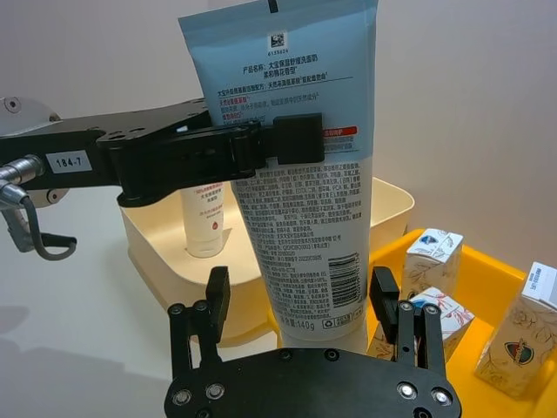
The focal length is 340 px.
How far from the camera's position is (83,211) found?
0.531 metres

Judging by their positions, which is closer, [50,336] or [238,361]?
[238,361]

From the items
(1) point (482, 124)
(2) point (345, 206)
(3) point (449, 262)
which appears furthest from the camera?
(1) point (482, 124)

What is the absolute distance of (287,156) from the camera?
0.443ft

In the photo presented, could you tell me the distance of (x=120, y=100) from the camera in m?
0.657

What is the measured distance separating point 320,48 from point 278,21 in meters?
0.018

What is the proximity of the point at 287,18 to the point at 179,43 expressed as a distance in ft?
2.014

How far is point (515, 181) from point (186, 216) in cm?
38.5

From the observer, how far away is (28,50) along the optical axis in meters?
0.572

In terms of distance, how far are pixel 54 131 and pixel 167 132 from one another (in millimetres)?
60

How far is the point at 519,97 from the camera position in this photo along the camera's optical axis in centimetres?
35.8

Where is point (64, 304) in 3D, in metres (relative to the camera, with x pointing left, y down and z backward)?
(0.231, 0.102, -0.364)

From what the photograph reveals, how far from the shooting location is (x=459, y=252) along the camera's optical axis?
0.325m

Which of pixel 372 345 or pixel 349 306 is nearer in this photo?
pixel 349 306

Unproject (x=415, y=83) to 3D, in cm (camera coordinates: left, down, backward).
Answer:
(-17.6, -16.3, -44.0)

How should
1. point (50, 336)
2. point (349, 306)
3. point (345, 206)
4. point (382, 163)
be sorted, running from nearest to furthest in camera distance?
1. point (345, 206)
2. point (349, 306)
3. point (50, 336)
4. point (382, 163)

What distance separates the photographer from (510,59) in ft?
1.165

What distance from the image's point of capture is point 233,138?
121mm

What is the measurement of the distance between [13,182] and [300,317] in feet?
0.445

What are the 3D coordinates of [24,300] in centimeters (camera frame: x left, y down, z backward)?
(27.6, 10.0, -36.7)

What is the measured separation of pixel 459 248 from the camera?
1.054 feet

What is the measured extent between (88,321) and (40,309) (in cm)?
6.0

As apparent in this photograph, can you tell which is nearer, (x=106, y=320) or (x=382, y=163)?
(x=106, y=320)
